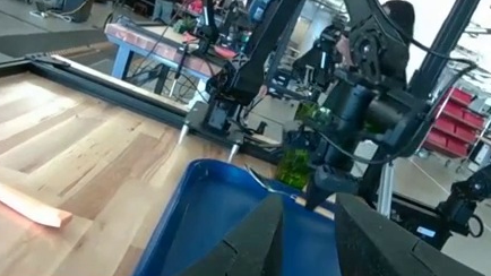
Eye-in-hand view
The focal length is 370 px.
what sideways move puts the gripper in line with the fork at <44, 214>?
Roughly 0.24 m to the left for the fork at <44, 214>.
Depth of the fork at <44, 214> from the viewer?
0.35 m or so.
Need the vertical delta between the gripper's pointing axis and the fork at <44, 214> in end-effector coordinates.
A correction of 0.12 m down.
